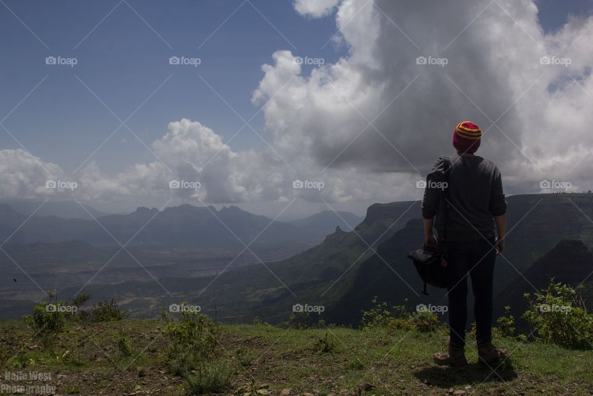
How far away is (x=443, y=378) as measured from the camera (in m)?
5.41

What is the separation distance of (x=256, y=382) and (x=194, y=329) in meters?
2.51

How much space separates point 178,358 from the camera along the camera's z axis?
680 cm

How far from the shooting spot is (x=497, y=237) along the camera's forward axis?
5637 mm

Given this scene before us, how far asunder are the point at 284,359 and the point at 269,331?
3478 millimetres

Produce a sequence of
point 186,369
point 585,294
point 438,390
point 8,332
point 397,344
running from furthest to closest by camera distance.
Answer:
1. point 585,294
2. point 8,332
3. point 397,344
4. point 186,369
5. point 438,390

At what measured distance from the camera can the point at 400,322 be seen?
962 centimetres

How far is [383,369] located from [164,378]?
3678mm

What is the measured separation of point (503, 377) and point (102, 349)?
8.11 metres

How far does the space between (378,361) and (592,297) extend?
62.2 meters

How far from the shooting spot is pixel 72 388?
590 centimetres

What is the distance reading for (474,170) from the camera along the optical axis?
5566 mm

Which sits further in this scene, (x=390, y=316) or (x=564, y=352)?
(x=390, y=316)

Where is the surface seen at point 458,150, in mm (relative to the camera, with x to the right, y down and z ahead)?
(2501, -732, 5836)

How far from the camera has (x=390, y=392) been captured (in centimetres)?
502

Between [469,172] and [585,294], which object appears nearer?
[469,172]

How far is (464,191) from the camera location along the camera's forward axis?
5.52 meters

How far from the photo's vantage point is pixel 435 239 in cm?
555

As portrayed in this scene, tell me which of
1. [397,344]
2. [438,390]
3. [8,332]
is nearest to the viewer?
[438,390]

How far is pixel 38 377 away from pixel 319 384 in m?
5.00

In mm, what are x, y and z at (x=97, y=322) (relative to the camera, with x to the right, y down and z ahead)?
(-6450, 4043, 12242)

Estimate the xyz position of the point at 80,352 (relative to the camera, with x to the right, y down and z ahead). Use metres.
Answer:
(-4.86, 3.48, 8.48)
